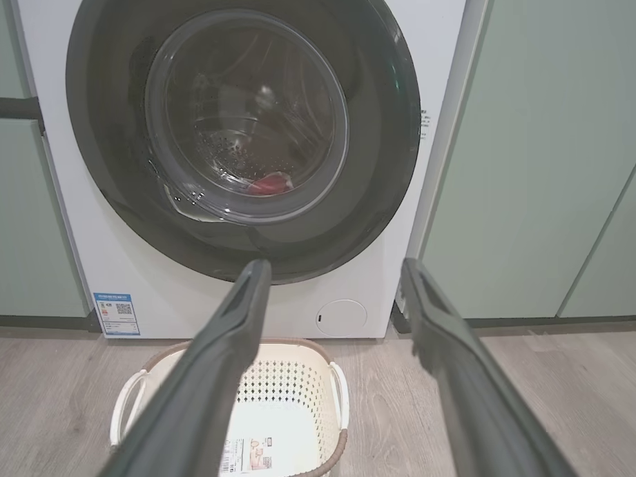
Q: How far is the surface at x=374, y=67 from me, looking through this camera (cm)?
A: 47.2 centimeters.
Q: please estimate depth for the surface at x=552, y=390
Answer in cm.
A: 73.6 centimeters.
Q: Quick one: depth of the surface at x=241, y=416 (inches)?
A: 24.9 inches.
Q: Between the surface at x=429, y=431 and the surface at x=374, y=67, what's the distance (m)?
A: 0.648 meters.
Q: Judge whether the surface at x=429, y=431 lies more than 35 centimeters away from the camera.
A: Yes.
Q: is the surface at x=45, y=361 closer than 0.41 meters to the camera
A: No.
